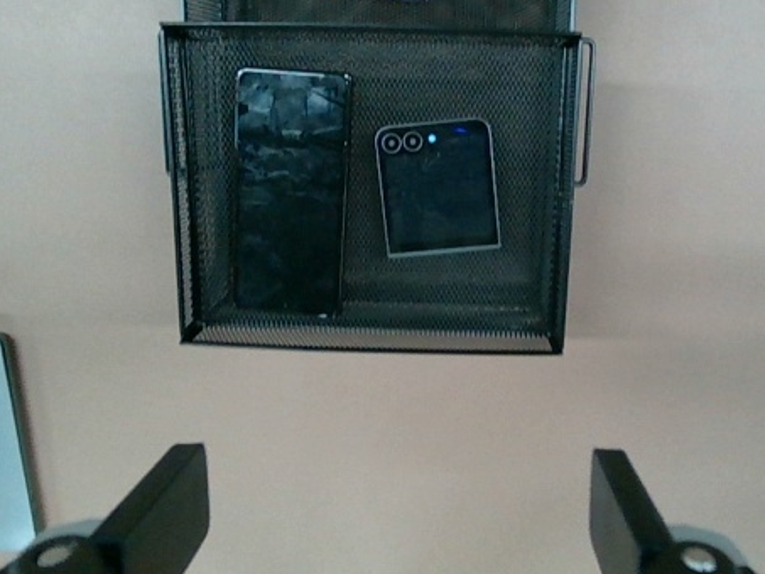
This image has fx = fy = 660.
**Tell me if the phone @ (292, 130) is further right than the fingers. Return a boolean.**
false

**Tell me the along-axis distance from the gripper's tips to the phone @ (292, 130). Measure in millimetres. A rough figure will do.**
255 mm

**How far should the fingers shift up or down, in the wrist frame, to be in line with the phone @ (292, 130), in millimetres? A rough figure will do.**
up: 91 mm

